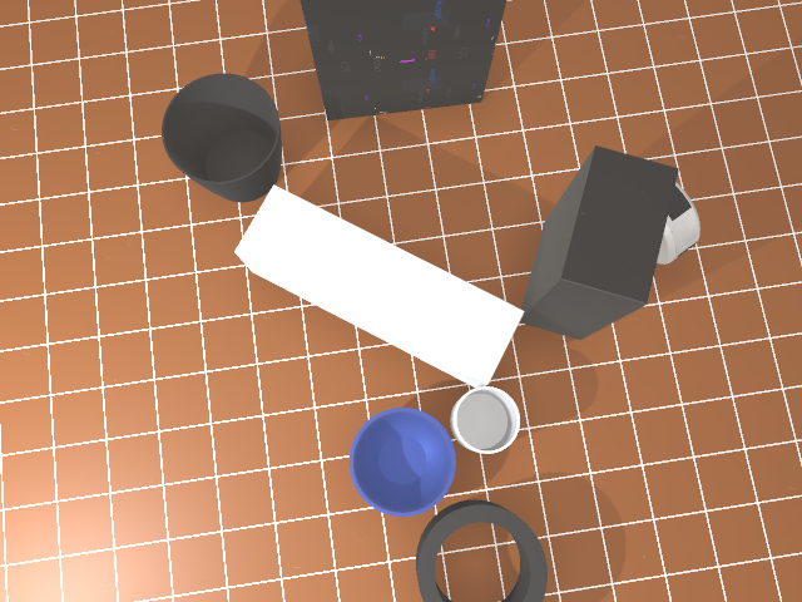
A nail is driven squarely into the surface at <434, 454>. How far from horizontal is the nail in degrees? 42
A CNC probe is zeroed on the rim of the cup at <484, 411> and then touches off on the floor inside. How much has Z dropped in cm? 5
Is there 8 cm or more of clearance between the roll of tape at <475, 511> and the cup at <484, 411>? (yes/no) No.
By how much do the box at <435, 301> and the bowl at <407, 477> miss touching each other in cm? 4
